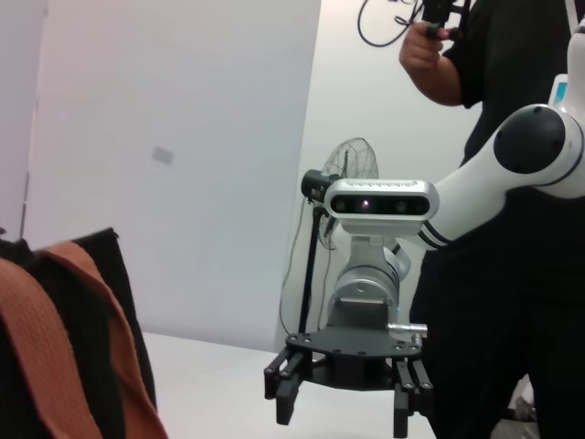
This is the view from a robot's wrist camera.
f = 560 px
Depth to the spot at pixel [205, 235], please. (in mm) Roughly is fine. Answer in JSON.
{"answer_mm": 828}
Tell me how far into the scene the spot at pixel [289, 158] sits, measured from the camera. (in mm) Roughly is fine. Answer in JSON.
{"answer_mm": 810}
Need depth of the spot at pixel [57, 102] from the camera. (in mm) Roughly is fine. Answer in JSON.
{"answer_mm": 820}
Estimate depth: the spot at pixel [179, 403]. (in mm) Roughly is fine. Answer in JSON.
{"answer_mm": 616}
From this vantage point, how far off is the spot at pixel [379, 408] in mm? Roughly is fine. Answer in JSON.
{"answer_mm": 687}
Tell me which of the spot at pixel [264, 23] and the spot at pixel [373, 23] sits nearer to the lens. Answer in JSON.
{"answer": "spot at pixel [264, 23]"}
